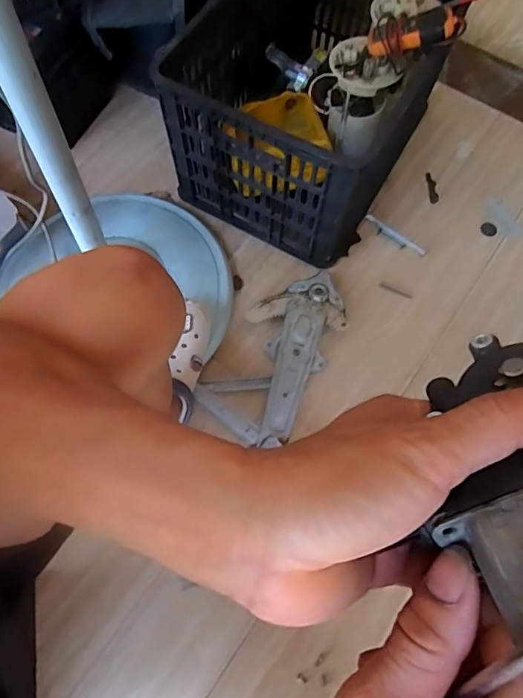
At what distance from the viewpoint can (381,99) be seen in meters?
0.77

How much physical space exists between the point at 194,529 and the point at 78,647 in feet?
1.96

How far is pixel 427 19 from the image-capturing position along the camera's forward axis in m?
0.65

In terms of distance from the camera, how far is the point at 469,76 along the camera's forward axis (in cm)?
99.0

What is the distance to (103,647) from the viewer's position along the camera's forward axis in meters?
0.65

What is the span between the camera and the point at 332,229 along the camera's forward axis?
743 mm

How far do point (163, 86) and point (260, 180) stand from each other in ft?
0.63

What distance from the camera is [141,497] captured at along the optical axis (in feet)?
0.63

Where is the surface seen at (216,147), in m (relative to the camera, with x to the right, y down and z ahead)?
(-0.066, -0.297, 0.694)

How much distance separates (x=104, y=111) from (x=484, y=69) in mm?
798

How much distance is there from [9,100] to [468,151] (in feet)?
2.70

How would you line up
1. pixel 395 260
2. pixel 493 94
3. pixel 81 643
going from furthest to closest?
pixel 493 94
pixel 395 260
pixel 81 643

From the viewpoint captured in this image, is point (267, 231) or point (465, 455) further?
point (267, 231)

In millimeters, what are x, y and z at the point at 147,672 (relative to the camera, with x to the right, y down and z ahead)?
(-144, 402, 642)

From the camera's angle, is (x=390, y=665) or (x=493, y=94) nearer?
(x=390, y=665)

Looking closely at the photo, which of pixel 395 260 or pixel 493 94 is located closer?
pixel 395 260

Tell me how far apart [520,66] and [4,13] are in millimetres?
1053

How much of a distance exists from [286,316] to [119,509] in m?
0.60

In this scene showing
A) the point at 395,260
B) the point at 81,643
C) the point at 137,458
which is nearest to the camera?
the point at 137,458

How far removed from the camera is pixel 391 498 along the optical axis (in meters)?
0.17

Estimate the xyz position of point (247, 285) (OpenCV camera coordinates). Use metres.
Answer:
(-0.025, -0.113, 0.843)

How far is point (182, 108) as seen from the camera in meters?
0.65

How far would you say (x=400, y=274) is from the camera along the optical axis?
2.756ft
